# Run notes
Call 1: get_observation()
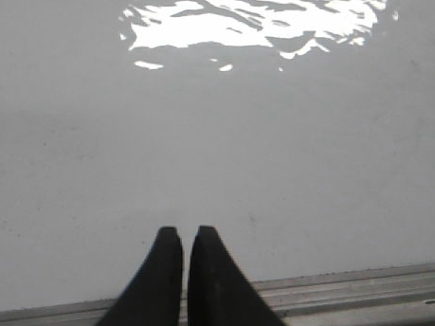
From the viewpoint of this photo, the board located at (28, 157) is 172 mm away.
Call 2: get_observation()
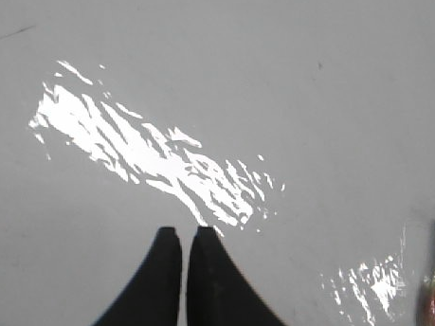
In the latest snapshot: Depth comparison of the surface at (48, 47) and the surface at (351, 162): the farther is the surface at (351, 162).
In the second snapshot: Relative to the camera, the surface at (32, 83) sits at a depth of 198 mm.
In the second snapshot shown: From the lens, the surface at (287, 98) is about 273 mm away.
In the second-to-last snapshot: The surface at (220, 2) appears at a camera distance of 189 mm.
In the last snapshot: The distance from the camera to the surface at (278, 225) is 253 mm.
